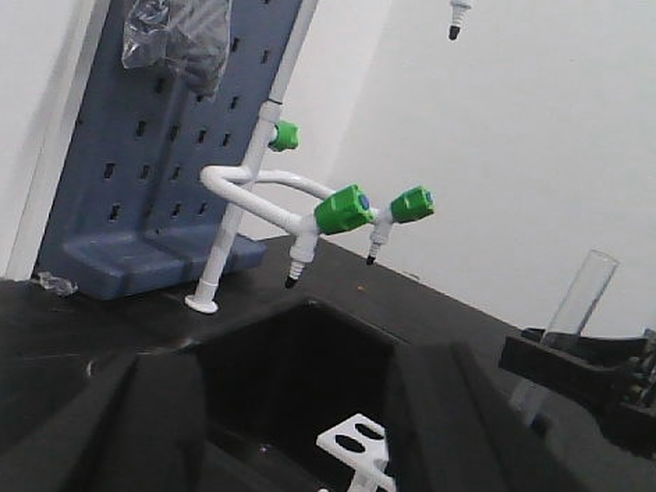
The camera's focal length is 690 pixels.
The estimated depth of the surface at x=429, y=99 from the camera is 142.2 centimetres.
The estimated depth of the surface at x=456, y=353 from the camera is 11.2 centimetres.
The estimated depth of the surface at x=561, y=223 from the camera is 136.1 centimetres.
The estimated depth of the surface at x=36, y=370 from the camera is 60.8 centimetres.
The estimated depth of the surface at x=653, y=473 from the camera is 95.5 centimetres.
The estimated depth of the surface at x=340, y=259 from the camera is 140.3 centimetres.
